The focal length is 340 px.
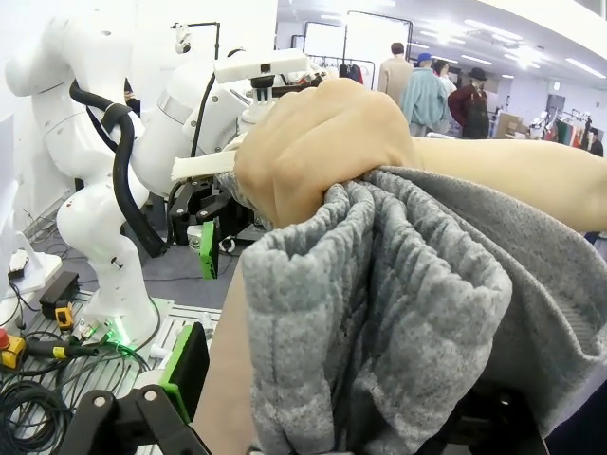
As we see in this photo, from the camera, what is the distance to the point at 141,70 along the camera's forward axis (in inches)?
93.81

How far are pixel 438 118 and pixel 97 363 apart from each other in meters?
3.779

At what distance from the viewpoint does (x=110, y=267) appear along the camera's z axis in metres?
0.631

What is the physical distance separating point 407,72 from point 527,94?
9.415 feet

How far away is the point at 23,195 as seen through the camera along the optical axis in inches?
89.43

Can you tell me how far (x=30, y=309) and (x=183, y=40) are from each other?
2104 millimetres

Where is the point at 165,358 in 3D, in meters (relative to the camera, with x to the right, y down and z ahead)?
(-0.304, 0.270, 0.680)

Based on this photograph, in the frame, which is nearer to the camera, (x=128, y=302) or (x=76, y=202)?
(x=76, y=202)

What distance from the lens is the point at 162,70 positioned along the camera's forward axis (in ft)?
7.998

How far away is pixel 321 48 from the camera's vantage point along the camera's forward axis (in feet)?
14.436

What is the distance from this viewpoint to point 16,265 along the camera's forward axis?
777 millimetres

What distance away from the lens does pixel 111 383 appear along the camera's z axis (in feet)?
2.031

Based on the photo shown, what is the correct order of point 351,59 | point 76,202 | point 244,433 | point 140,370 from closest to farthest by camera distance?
point 244,433 < point 76,202 < point 140,370 < point 351,59

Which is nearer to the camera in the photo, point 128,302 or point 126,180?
point 126,180

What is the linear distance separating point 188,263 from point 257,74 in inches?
92.09

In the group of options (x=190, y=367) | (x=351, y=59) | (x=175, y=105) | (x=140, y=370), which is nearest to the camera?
(x=190, y=367)

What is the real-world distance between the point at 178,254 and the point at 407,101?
9.214 ft

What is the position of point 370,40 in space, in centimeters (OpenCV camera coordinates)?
(84.8, -249.8, 382.9)

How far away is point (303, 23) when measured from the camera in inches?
184.76

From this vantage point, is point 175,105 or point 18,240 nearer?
point 175,105

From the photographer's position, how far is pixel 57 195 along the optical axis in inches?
113.99

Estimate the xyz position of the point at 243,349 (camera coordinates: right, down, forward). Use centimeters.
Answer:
(-10.9, 20.4, 59.0)

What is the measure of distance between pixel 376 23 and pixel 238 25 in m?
1.846
